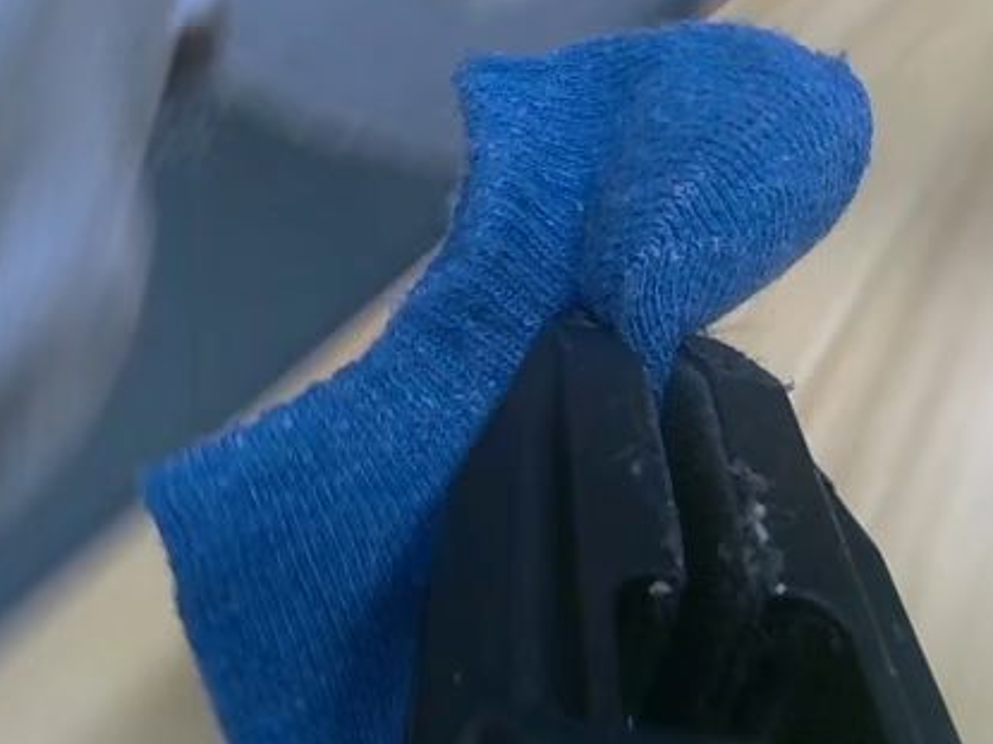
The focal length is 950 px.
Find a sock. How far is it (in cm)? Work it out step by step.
Position in the image: (644, 163)
Edges: (223, 731), (720, 25)
Span in the image = √((720 - 223)² + (731 - 25)²) = 863 px
Actual span ≈ 9.8 cm
Distance from the camera = focal length · actual span / span in the image = 950 · 9.8 / 863 = 10.8 cm
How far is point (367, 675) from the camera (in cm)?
8.1
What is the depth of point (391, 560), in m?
0.09
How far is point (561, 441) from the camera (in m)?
0.07
